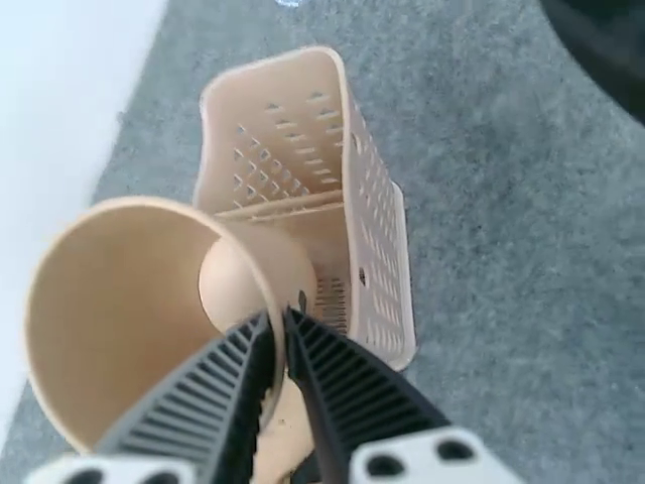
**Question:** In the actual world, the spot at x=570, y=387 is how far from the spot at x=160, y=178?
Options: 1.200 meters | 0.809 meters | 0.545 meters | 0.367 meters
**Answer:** 0.367 meters

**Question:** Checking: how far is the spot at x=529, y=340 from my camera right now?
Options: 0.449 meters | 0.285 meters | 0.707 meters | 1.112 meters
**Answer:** 0.285 meters

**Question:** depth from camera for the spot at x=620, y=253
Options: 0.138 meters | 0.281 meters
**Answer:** 0.281 meters

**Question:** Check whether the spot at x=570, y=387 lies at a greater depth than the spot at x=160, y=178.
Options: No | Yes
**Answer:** No

